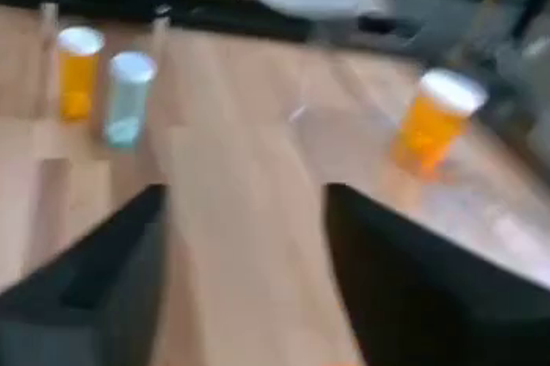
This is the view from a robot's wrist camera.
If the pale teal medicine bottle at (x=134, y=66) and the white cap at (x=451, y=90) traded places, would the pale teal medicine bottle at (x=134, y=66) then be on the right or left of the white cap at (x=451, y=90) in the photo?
right
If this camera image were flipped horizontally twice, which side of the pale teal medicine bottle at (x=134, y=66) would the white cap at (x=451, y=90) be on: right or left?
right
